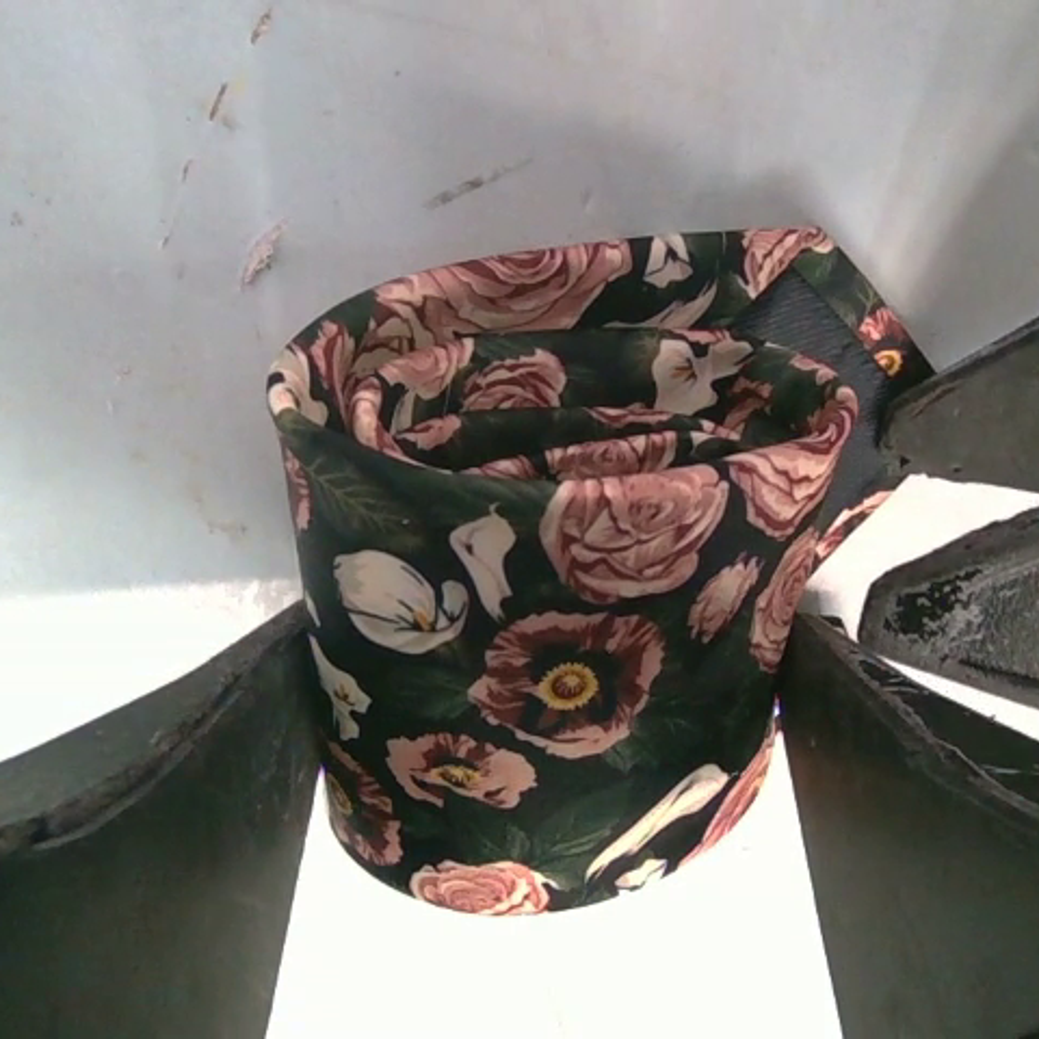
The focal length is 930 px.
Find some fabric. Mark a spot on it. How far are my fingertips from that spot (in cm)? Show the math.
Where the fingertips would meet: pixel (556, 632), depth ≈ 14.9 cm
Fabric: pixel (600, 637), depth ≈ 10.7 cm
Forward = object depth - fingertip depth = 10.7 - 14.9 = -4.2 cm
Right of the fingertips ≈ 0.6 cm
Down from the fingertips ≈ -0.4 cm
Straight-line distance = √(forward² + right² + down²) = √((-4.2)² + 0.6² + (-0.4)²) = 4.3 cm
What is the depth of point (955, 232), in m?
0.171
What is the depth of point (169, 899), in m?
0.085
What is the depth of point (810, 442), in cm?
11.5
